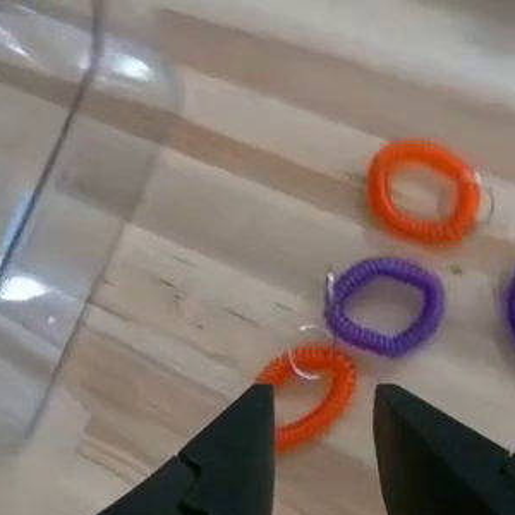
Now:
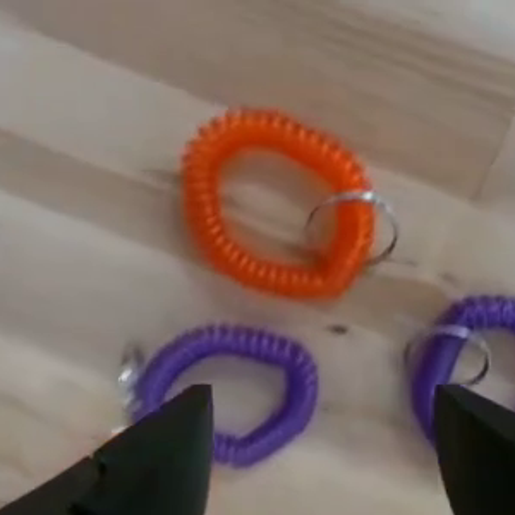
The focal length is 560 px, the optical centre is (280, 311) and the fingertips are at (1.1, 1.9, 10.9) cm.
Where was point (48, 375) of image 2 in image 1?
[268, 295]
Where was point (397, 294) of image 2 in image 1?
[495, 245]
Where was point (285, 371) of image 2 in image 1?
[424, 291]
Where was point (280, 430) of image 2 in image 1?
[419, 331]
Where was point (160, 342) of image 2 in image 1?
[344, 274]
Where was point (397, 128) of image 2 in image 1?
[493, 151]
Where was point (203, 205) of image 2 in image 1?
[380, 189]
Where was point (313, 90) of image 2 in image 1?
[444, 132]
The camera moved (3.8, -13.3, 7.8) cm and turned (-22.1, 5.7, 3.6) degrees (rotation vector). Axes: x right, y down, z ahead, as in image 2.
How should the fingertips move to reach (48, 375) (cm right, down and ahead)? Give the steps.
In image 1: (268, 295)
Lens distortion: small
Without the rotation = (268, 295) rotated by (22.1, -5.7, -3.6) degrees = (199, 66)
Shift in y = 66 − 375 = -309 px
Pixels from centre = 66 − 311 = -245 px
Depth = (focal length × move down − pixels from centre × move ahead) / shift = (560 × (-13.3) − (-245) × 7.8) / (-309) = (-7448 − (-1911)) / (-309) = -5537 / (-309) = 17.9 cm
Right of the camera = (x − centre x) × depth / focal length = (48 − 280) × 17.9 / 560 = -7.4 cm
Down from the camera = (y − centre y) × depth / focal length = (375 − 311) × 17.9 / 560 = 2.0 cm
Offset = (right, down, depth) − fingertips = (-7.4, 2.0, 17.9) − (1.1, 1.9, 10.9) = (-8.5, 0.1, 7.0) cm
Between the fingers? no
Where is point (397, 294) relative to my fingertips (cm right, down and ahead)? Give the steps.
In image 1: (495, 245)
Lens distortion: small
Without the rotation = (495, 245) rotated by (22.1, -5.7, -3.6) degrees = (445, -4)
Shift in y = -4 − 294 = -298 px
Pixels from centre = -4 − 311 = -315 px
Depth = (focal length × move down − pixels from centre × move ahead) / shift = (560 × (-13.3) − (-315) × 7.8) / (-298) = (-7448 − (-2457)) / (-298) = -4991 / (-298) = 16.7 cm
Right of the camera = (x − centre x) × depth / focal length = (397 − 280) × 16.7 / 560 = 3.5 cm
Down from the camera = (y − centre y) × depth / focal length = (294 − 311) × 16.7 / 560 = -0.5 cm
Offset = (right, down, depth) − fingertips = (3.5, -0.5, 16.7) − (1.1, 1.9, 10.9) = (2.4, -2.4, 5.8) cm
Between the fingers? no
